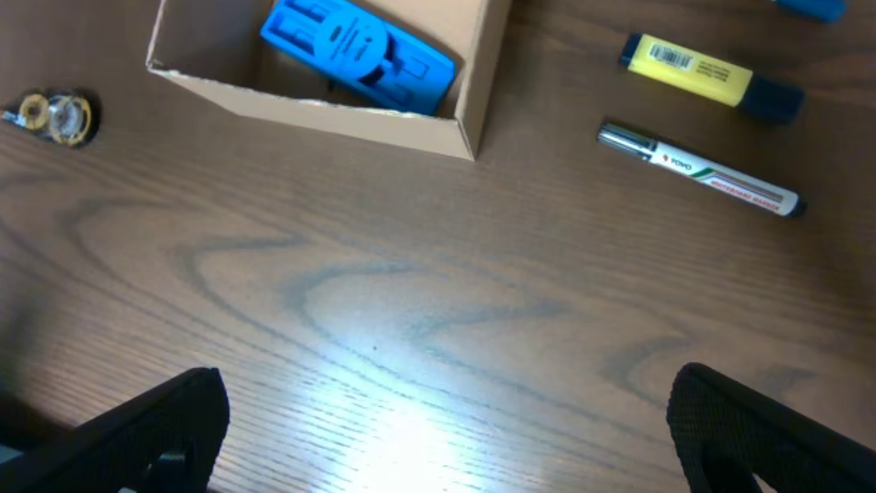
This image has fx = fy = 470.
Q1. I'm trying to aim at the black cap at (772, 101) — tell me the sideways and up/down shift.
A1. Right: 21 cm and up: 2 cm

Q2. How far away along the pointing direction is the black cap at (772, 101) from the gripper fingertips?
A2. About 24 cm

